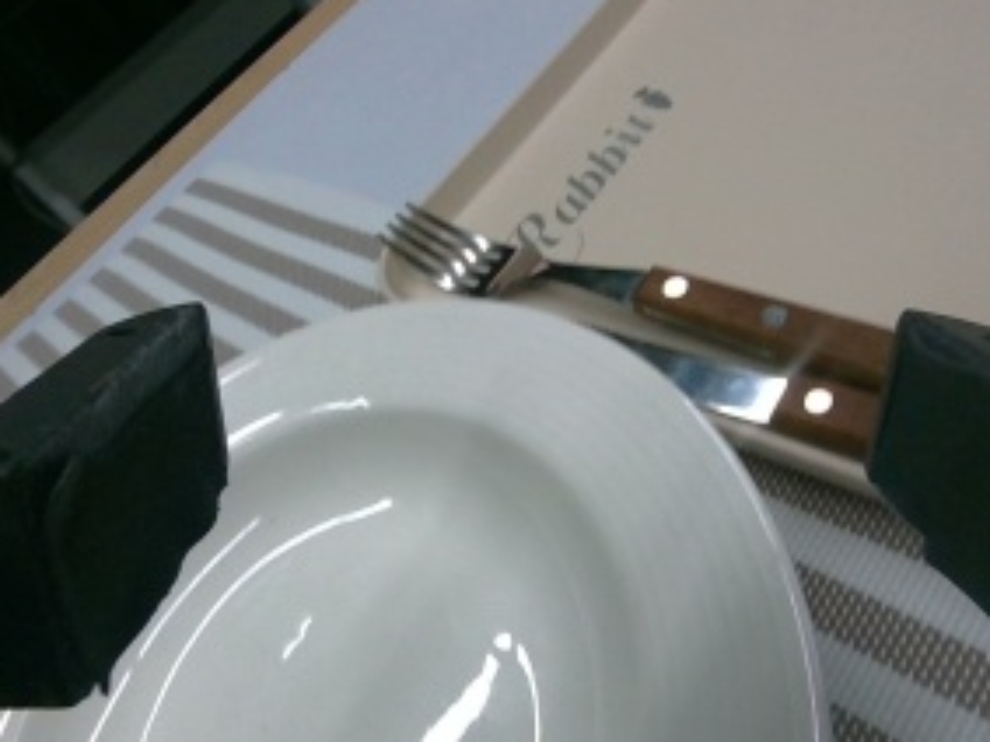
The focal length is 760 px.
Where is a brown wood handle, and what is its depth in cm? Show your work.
Position in the image: (834, 348)
Edges: (755, 352), (770, 298)
Apparent span = √((770 - 755)² + (352 - 298)²) = 56 px
True span ≈ 1.4 cm
Distance from the camera = focal length · true span / apparent span = 760 · 1.4 / 56 = 19.0 cm
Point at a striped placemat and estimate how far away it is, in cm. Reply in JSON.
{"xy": [949, 719], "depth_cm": 13.6}
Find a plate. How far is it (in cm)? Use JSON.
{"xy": [481, 610], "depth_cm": 17.8}
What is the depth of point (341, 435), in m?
0.207
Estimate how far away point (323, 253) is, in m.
0.311
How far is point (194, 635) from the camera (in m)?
0.201
